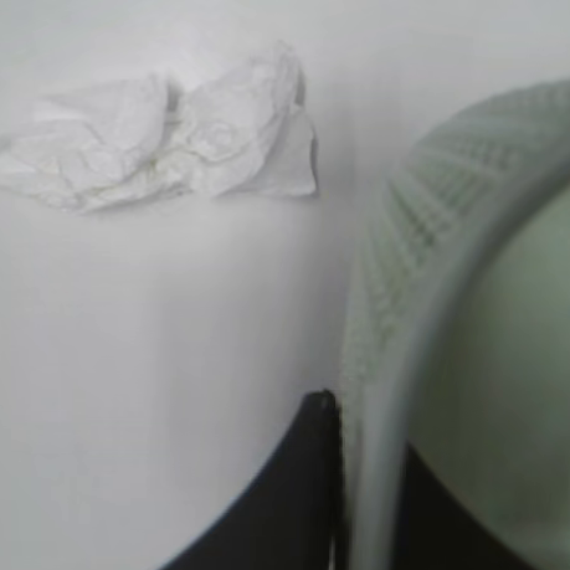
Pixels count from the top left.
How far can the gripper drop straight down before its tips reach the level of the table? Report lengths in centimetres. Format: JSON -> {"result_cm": 9.8}
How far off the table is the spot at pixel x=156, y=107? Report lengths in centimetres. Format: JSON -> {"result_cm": 1.8}
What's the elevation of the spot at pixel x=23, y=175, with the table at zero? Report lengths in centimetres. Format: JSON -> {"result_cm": 1.9}
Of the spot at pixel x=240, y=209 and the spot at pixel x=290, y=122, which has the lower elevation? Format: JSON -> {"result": "spot at pixel x=240, y=209"}
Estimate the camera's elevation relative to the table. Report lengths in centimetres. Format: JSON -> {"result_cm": 20.8}
